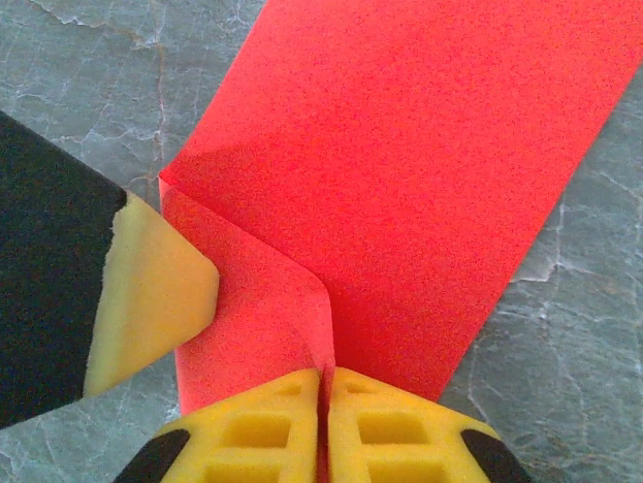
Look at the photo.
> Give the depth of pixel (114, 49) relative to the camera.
14.2 cm
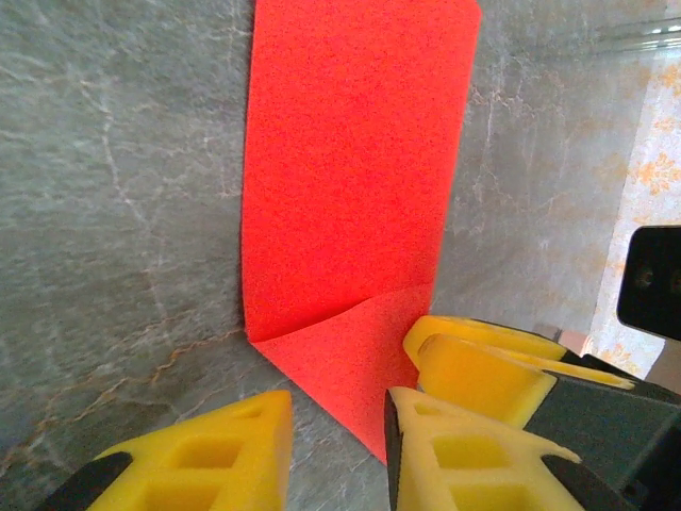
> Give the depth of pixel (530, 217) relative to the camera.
26.8 cm
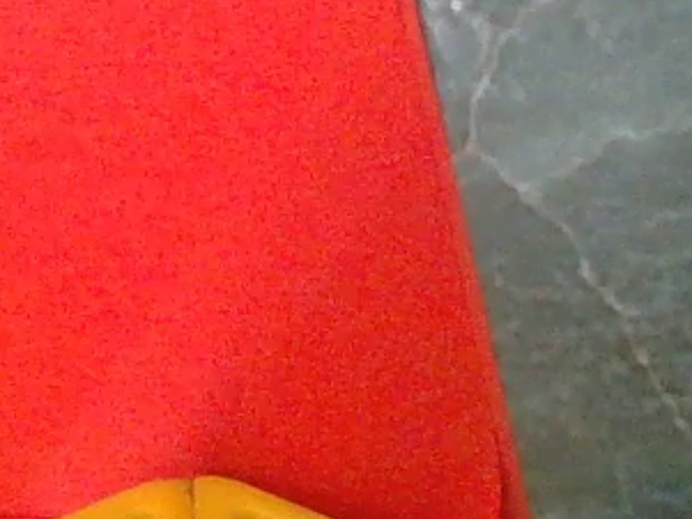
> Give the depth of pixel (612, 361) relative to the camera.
7.0 cm
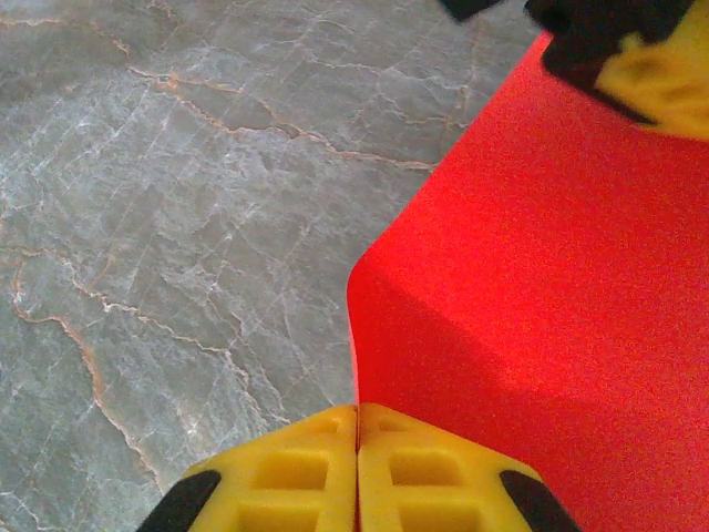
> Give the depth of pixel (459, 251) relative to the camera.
12.3 cm
